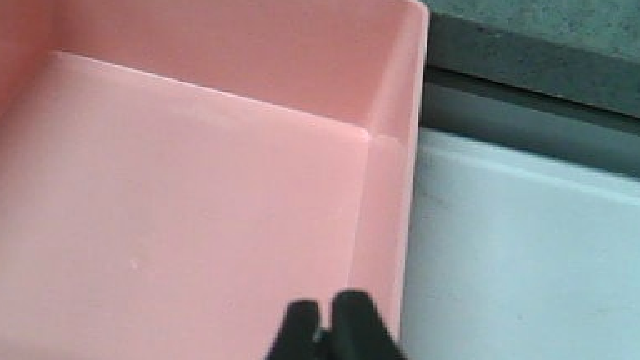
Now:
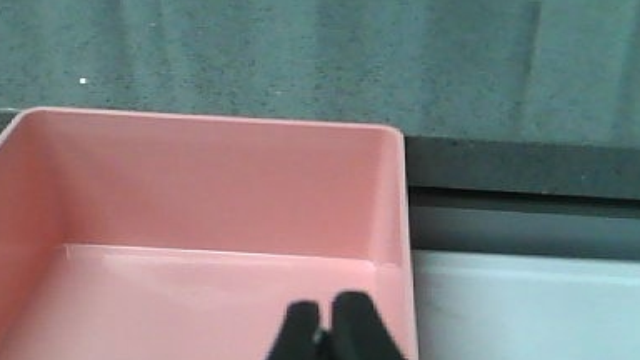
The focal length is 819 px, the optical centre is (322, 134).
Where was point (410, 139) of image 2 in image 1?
[436, 16]
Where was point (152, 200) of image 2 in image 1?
[154, 26]
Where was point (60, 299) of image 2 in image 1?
[47, 112]
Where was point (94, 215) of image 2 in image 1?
[91, 28]
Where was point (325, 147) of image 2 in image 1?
[346, 8]
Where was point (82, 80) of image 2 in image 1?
out of view
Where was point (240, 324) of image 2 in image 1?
[227, 172]
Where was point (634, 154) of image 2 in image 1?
out of view
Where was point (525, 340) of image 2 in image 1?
[504, 238]
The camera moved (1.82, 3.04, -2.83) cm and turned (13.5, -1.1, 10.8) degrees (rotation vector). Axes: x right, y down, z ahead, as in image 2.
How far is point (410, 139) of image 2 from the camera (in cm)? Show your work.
Same point in image 1: (436, 16)
Lens distortion: small
Corrected for the turn = (436, 16) rotated by (-13.5, 1.1, -10.8) degrees = (445, 188)
Parallax in y = 188 − 139 = 49 px
Pixels from centre = 188 − 134 = 54 px
Depth = (focal length × move down − pixels from centre × move ahead) / parallax = (819 × 3.04 − 54 × (-2.83)) / 49 = (2489.76 − (-152.82)) / 49 = 2642.58 / 49 = 53.9 cm
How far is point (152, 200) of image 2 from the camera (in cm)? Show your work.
Same point in image 1: (154, 26)
Lens distortion: small
Corrected for the turn = (154, 26) rotated by (-13.5, 1.1, -10.8) degrees = (171, 251)
Parallax in y = 251 − 200 = 51 px
Pixels from centre = 251 − 134 = 117 px
Depth = (focal length × move down − pixels from centre × move ahead) / parallax = (819 × 3.04 − 117 × (-2.83)) / 51 = (2489.76 − (-331.11)) / 51 = 2820.87 / 51 = 55.3 cm
